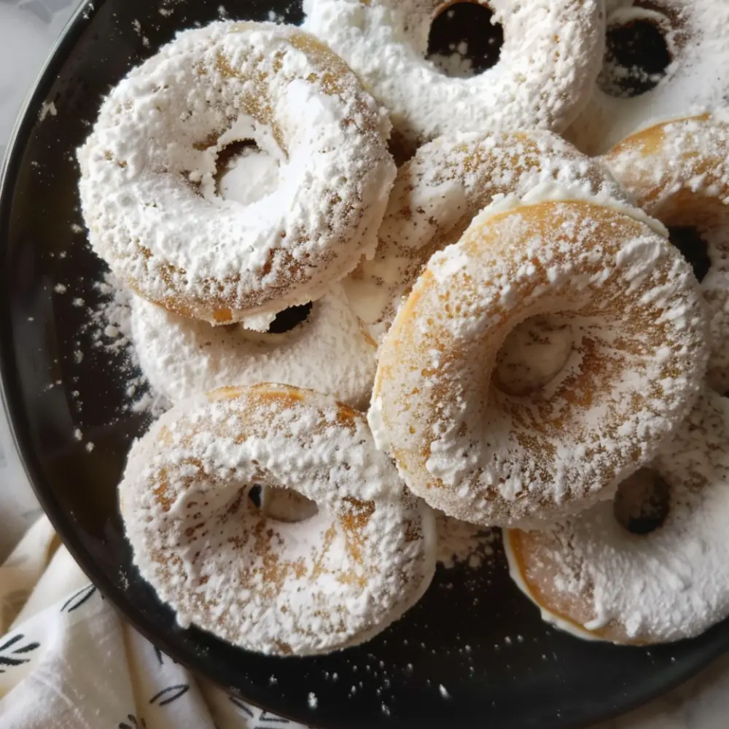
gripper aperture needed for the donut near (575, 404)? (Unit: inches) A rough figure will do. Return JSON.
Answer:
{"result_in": 3}
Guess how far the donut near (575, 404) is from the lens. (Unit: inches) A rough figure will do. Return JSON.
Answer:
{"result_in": 10}
